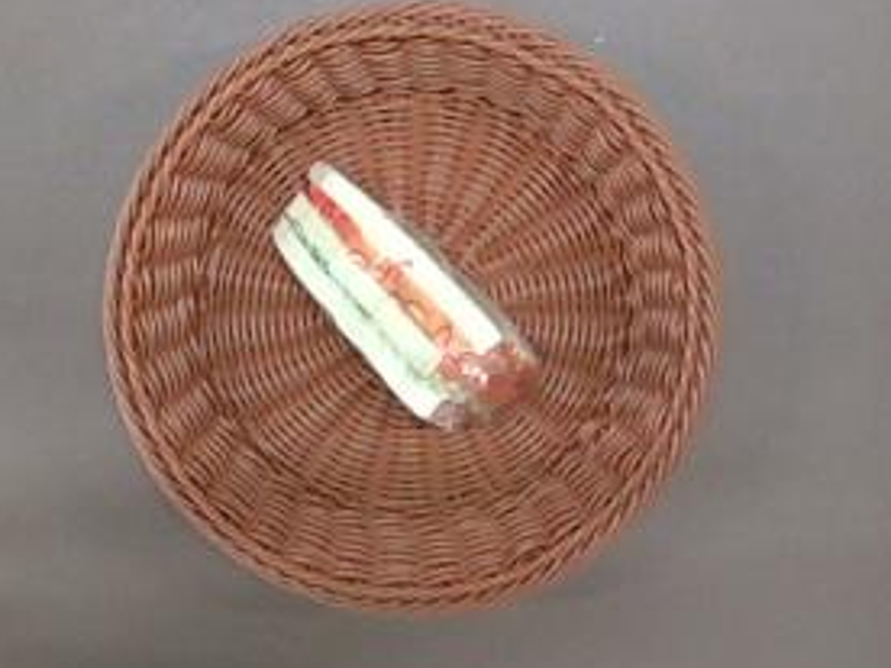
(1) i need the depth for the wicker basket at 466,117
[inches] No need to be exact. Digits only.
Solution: 23
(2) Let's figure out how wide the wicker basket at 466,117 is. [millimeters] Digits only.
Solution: 271
